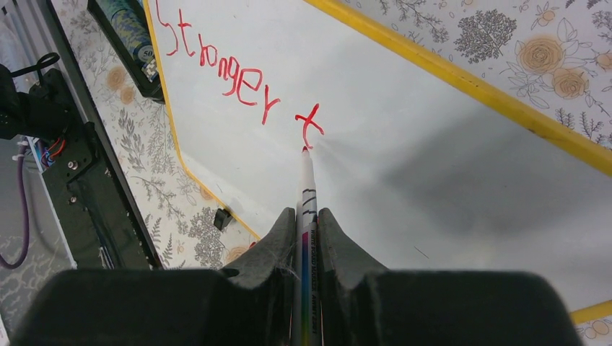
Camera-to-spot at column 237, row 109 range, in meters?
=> Roughly 0.242 meters.
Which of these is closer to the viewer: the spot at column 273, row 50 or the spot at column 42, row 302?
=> The spot at column 42, row 302 is closest.
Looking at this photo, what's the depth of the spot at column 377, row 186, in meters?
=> Approximately 0.187 meters.
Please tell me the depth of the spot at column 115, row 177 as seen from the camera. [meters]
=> Close to 0.476 meters.
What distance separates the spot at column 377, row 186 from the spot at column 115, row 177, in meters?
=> They're about 0.444 meters apart.
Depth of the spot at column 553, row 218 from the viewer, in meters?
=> Roughly 0.129 meters.
